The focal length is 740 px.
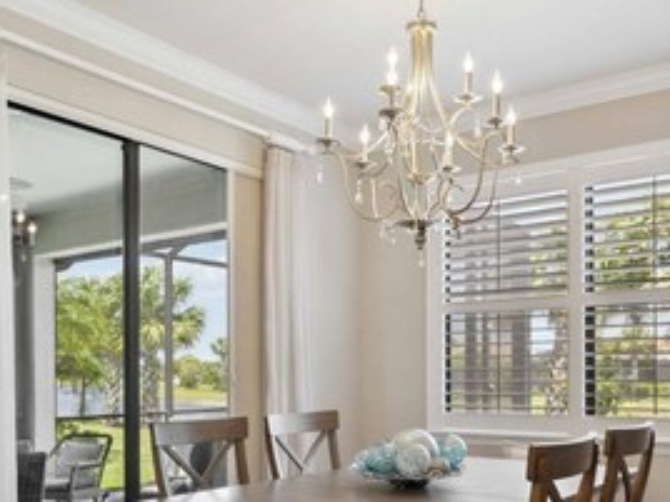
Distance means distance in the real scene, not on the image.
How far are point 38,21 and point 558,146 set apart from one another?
2.63 m

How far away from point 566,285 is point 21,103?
9.15ft

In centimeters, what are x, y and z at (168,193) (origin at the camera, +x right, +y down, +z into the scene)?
(-84, -27, 390)

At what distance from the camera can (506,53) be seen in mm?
3680

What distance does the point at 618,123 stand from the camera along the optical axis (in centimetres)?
398

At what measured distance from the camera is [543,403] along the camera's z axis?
399cm

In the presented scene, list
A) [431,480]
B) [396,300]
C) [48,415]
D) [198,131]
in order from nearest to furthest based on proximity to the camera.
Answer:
[431,480] → [48,415] → [198,131] → [396,300]

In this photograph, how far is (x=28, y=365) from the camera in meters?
3.15

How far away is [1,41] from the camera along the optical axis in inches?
120

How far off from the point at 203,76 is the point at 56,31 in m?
0.80

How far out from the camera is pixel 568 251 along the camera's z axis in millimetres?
4042

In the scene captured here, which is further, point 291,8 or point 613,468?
point 291,8

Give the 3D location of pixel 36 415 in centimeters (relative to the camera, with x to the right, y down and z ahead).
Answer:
(-127, 72, 314)

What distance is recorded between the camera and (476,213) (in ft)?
14.7

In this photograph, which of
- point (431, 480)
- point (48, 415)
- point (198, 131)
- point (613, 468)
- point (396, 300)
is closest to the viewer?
point (613, 468)

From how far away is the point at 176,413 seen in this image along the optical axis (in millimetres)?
3742

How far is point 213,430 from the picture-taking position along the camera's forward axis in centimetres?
285

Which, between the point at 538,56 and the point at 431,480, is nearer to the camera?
the point at 431,480

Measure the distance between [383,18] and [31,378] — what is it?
215 cm

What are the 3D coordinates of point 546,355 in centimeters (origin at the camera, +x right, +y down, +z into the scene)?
(118, 60, 403)

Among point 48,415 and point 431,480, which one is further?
point 48,415

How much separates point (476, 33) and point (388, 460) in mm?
1996

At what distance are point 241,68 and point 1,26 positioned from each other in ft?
3.91
